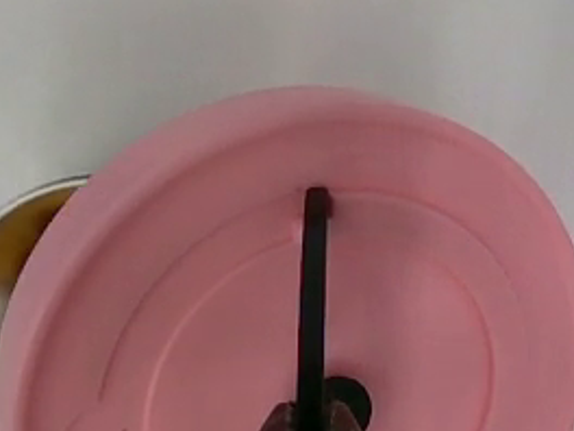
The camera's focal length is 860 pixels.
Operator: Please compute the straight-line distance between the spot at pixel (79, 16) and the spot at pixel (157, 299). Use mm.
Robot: 201
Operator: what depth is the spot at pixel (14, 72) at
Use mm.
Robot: 335
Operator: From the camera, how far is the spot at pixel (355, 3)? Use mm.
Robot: 310
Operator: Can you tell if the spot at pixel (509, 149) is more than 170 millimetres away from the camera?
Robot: Yes.
